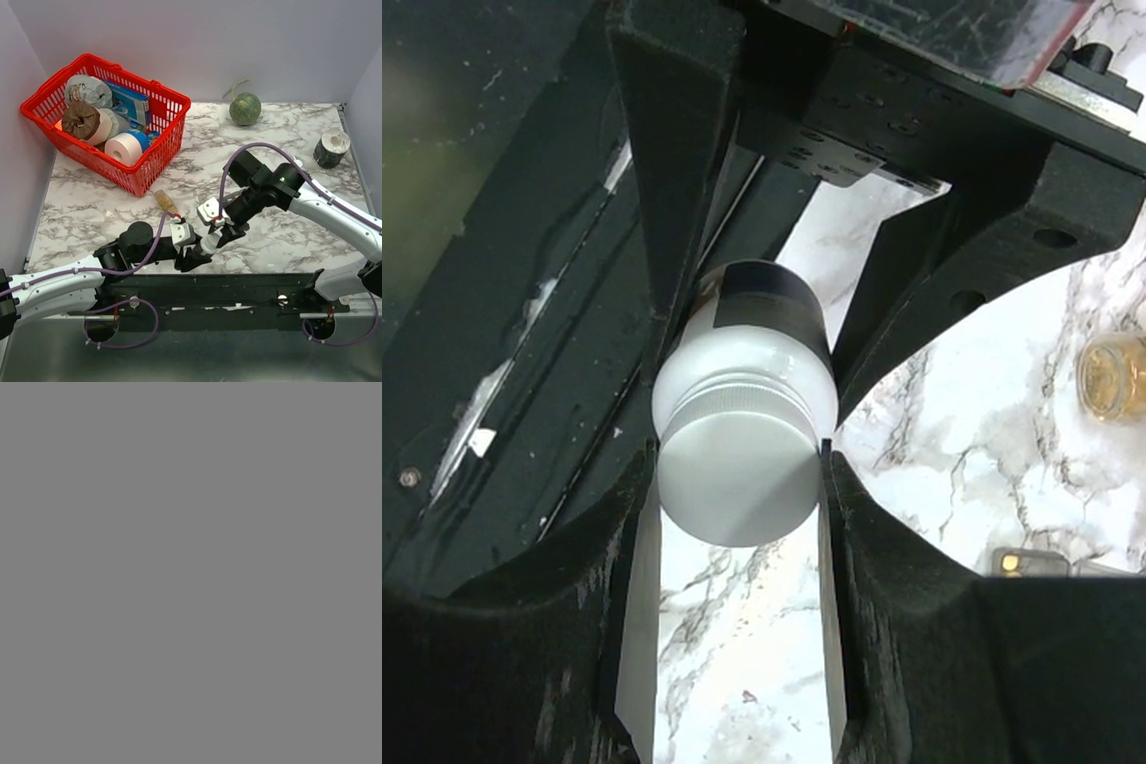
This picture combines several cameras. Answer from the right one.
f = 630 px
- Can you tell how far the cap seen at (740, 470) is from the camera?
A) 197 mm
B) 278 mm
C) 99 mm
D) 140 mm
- D) 140 mm
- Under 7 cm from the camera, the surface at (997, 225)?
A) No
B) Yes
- A) No
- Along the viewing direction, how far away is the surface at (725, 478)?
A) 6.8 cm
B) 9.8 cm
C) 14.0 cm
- C) 14.0 cm
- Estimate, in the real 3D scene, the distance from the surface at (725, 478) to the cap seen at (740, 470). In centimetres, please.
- 0.4 cm
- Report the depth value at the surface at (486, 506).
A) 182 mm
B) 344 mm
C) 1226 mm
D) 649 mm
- B) 344 mm
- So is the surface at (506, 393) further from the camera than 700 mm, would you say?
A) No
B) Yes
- A) No
